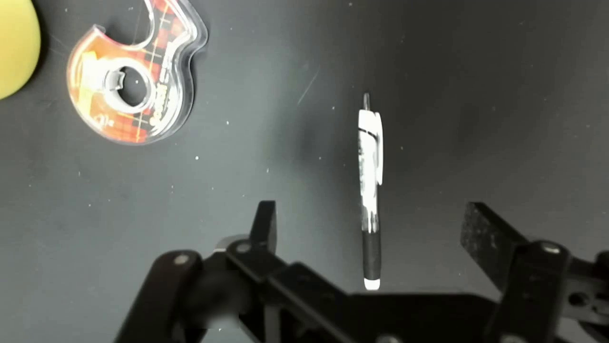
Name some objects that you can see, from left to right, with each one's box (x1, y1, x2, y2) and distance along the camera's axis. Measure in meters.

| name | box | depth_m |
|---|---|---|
| yellow round object | [0, 0, 40, 99] | 0.185 |
| clear tape dispenser | [67, 0, 208, 145] | 0.195 |
| white and black pen | [358, 93, 383, 290] | 0.211 |

